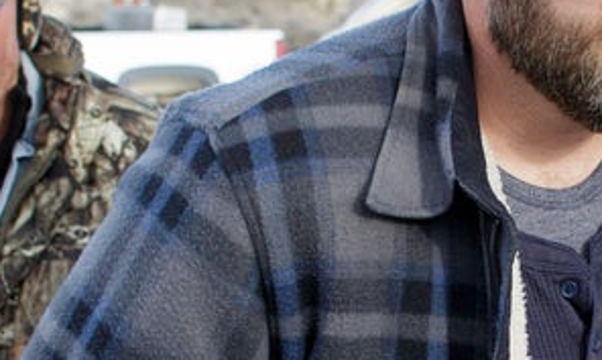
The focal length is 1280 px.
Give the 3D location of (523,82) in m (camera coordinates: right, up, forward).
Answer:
(0.34, 0.15, 1.95)

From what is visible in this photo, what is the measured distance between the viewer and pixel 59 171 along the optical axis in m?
3.12

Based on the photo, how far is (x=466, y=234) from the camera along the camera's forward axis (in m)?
1.85

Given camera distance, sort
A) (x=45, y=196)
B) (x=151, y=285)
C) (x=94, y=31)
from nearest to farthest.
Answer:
(x=151, y=285) → (x=45, y=196) → (x=94, y=31)

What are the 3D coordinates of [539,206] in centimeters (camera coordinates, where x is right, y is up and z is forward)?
(37, -4, 197)

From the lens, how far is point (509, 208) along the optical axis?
1947 mm

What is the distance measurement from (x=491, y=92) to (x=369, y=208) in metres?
0.34

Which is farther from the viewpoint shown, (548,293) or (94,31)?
(94,31)

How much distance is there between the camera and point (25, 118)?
10.7 feet

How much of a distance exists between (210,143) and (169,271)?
7.4 inches

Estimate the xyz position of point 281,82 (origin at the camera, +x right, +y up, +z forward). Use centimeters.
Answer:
(-3, 14, 189)

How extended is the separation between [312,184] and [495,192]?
11.0 inches

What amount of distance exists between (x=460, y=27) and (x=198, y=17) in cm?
2564

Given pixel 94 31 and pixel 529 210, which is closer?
pixel 529 210

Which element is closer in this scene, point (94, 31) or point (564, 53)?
point (564, 53)

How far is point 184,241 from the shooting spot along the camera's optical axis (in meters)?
1.79

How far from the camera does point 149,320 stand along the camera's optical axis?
5.88ft

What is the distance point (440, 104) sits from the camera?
190 centimetres

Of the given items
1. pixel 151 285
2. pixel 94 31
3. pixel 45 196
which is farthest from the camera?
pixel 94 31

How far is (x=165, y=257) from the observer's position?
70.4 inches

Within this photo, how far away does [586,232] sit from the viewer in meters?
1.99

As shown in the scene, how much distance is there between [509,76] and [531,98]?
0.16 ft

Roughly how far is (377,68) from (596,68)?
0.34m
